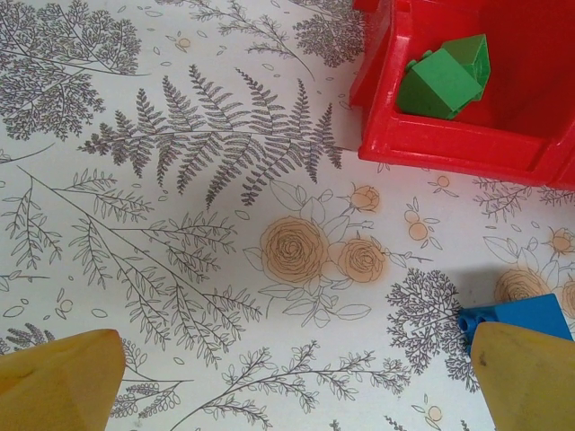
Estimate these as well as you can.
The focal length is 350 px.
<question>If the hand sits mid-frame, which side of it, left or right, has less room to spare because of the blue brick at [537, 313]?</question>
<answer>Right.</answer>
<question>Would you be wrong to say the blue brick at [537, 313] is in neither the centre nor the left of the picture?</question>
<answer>No.</answer>
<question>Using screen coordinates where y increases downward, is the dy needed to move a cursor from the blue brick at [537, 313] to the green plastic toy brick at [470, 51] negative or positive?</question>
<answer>Negative.</answer>
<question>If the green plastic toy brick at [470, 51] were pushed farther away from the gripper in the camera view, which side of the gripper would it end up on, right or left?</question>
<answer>Right.</answer>
